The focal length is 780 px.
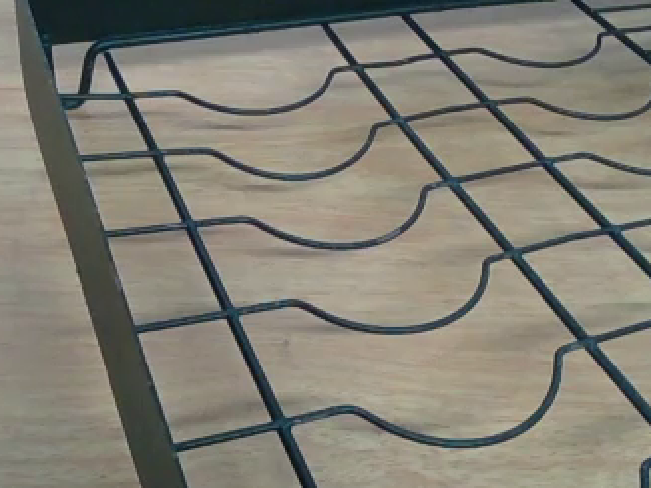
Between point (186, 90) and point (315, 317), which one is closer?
point (315, 317)

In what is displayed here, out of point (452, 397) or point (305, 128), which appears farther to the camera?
point (305, 128)

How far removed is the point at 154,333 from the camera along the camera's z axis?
0.225 meters

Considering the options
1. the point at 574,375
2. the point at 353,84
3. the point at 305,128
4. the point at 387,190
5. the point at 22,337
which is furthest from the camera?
the point at 353,84

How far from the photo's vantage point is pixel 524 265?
26.5 cm

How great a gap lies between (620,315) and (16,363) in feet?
0.612

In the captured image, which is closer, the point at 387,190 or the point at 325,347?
the point at 325,347

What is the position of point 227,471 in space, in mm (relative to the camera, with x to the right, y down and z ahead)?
(-25, 58, 197)

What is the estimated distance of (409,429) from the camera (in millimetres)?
215

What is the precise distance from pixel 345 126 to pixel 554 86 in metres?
0.104

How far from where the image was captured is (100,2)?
28.0 cm

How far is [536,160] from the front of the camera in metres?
0.310

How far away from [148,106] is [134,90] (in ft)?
0.041

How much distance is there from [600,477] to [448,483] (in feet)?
0.137

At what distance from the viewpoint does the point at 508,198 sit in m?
0.292

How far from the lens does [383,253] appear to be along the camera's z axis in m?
0.263

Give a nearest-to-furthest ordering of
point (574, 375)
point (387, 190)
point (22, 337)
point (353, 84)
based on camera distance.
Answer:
point (22, 337)
point (574, 375)
point (387, 190)
point (353, 84)

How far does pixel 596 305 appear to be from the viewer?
0.854 feet

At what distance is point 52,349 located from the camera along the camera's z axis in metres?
0.215

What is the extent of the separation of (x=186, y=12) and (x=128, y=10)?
0.023 meters

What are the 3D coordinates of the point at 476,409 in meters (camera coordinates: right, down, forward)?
(0.042, 0.047, 0.223)

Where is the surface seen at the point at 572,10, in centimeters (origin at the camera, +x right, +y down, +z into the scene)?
(12.4, -11.8, 40.9)
